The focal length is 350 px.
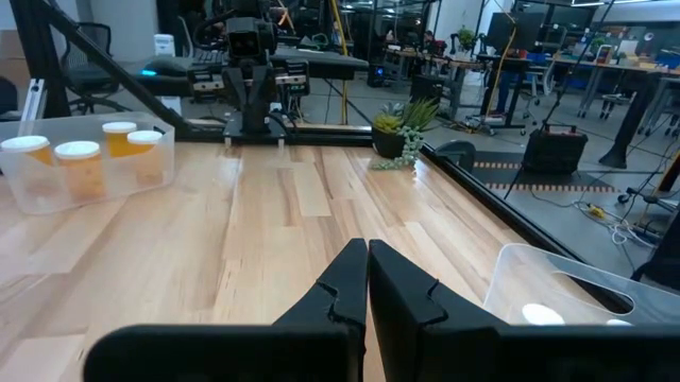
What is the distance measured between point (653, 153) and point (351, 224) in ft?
16.69

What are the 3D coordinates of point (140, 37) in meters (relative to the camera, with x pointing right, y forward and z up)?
(-2.703, 4.651, 2.154)

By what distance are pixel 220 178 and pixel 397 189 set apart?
290 mm

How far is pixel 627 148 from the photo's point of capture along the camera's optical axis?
11.912 ft

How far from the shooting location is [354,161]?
67.6 centimetres

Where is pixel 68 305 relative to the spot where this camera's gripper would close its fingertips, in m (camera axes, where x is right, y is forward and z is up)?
(-0.236, 0.175, -0.075)

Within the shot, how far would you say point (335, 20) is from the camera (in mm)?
1373

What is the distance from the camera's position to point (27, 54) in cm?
56.9

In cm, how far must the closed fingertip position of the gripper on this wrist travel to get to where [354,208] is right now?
38.9

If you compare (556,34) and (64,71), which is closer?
(64,71)

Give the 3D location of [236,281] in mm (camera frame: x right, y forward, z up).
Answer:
(-98, 330, -85)

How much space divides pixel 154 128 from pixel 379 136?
40.6 cm

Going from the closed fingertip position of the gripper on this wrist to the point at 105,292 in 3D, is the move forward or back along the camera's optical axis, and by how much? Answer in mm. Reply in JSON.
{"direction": "forward", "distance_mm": 192}

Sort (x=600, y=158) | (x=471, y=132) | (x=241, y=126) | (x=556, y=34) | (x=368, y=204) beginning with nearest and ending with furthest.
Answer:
1. (x=368, y=204)
2. (x=241, y=126)
3. (x=600, y=158)
4. (x=471, y=132)
5. (x=556, y=34)

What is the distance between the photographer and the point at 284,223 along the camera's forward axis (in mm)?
439

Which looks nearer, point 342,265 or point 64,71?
point 342,265

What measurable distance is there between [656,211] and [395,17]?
4.13 metres

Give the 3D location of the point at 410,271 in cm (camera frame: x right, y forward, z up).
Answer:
(1.7, 8.0, -1.8)

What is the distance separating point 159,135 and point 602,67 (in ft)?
21.15

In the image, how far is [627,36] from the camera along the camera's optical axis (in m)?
4.96

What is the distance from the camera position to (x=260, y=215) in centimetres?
45.0

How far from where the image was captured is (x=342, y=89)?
134.8 cm

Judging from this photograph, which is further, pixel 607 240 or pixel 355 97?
pixel 355 97

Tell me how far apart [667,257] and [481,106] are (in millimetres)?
3529

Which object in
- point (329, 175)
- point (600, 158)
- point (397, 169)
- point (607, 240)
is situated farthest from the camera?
point (600, 158)

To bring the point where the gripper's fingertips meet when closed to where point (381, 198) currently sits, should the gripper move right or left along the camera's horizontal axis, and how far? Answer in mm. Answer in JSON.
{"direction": "right", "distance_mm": 59}

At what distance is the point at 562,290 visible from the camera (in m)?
0.36
